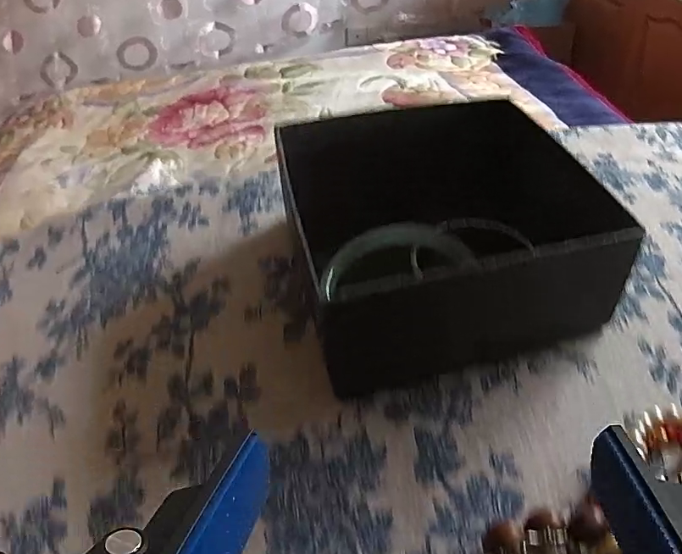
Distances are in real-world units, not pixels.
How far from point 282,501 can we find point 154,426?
0.209 feet

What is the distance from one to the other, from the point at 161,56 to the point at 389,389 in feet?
6.67

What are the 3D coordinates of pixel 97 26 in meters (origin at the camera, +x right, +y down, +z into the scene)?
(-0.975, -0.954, 1.694)

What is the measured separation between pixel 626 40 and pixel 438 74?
31.95 inches

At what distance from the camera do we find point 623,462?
89 millimetres

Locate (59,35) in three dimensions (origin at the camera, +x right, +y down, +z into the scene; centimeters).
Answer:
(-113.4, -92.9, 166.3)

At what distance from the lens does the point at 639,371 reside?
19.4 centimetres

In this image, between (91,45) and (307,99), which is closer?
(307,99)

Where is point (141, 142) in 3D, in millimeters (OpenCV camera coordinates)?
(-436, -285, 1038)

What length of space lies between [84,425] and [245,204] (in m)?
0.16

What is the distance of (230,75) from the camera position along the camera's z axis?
1236 millimetres

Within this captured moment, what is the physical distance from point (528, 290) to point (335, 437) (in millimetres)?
89

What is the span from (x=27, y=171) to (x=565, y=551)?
1.11 m

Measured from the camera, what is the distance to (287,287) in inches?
9.84

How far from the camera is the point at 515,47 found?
50.59 inches

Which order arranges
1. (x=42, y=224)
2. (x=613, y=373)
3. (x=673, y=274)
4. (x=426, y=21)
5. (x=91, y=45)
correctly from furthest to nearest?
(x=426, y=21) > (x=91, y=45) > (x=42, y=224) > (x=673, y=274) > (x=613, y=373)

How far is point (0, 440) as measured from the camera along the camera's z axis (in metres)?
0.19

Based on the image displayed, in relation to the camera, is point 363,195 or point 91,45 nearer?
point 363,195

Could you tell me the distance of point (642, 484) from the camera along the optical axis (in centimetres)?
8.0

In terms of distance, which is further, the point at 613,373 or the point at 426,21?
the point at 426,21

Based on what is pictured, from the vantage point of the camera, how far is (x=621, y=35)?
145.0 cm

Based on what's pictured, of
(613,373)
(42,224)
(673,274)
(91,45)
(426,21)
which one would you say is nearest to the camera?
(613,373)

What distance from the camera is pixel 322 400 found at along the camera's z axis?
200 millimetres
